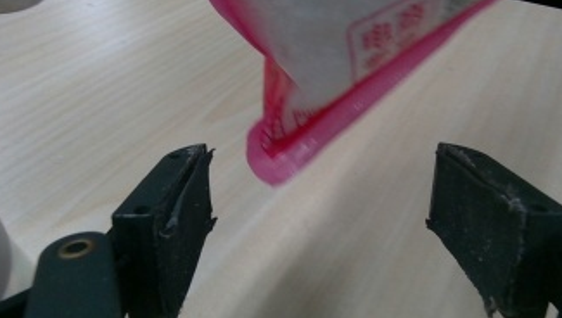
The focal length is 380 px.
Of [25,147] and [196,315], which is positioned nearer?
[196,315]

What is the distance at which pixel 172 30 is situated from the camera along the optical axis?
0.962 ft

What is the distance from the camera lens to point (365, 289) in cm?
14.3

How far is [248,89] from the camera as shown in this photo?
0.772 ft

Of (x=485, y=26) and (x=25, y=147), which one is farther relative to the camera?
(x=485, y=26)

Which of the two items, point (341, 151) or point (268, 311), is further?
point (341, 151)

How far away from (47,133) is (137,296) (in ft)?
0.568

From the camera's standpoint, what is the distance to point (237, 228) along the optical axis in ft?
0.532

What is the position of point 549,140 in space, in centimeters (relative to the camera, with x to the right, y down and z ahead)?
(14.7, -1.0, 19.9)

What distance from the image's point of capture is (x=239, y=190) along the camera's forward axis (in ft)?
0.580

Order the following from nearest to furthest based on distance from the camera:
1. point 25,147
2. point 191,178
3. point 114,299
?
point 114,299 < point 191,178 < point 25,147

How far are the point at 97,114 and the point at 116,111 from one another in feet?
0.034

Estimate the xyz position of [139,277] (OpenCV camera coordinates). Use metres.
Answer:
(-0.026, 0.022, 0.071)

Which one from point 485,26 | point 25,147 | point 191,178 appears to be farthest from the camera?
point 485,26

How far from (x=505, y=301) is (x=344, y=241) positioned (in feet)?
0.285

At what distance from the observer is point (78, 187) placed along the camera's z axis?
0.590 feet

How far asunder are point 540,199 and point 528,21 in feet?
1.005

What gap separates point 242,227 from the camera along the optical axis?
0.535ft

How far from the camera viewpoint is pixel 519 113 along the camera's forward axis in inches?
8.50

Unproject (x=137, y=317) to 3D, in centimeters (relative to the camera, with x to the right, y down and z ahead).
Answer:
(-2.7, 3.0, 7.4)

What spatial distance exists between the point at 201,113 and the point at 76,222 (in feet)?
0.284

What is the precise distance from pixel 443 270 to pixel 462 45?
0.630ft

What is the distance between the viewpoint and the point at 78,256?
0.212 ft
